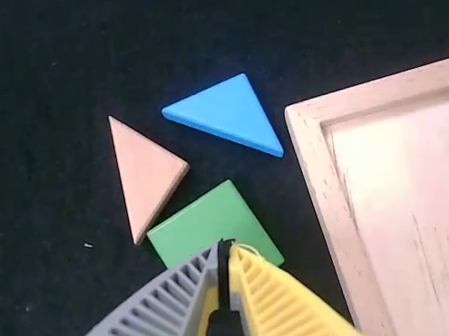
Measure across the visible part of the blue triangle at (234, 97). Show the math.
True span ≈ 2.5 cm
Opposite edges: (221, 137), (243, 73)
Apparent span = sqrt((243 - 221)^2 + (137 - 73)^2) = 68 px
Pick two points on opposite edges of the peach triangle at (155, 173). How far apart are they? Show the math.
True span ≈ 2.5 cm
Opposite edges: (120, 180), (188, 167)
Apparent span = sqrt((188 - 120)^2 + (180 - 167)^2) = 69 px
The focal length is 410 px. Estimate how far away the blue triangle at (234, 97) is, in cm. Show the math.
Depth = focal length * true span / apparent span = 410 * 2.5 / 68 = 15.1 cm
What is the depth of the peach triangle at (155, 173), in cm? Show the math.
Depth = focal length * true span / apparent span = 410 * 2.5 / 69 = 14.9 cm
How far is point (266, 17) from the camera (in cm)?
16.4
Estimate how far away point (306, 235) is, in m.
0.151
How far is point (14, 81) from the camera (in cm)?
16.4
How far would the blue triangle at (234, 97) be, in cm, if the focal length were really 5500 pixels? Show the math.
Depth = focal length * true span / apparent span = 5500 * 2.5 / 68 = 202.2 cm
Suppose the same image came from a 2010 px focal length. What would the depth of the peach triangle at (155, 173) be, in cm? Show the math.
Depth = focal length * true span / apparent span = 2010 * 2.5 / 69 = 72.8 cm
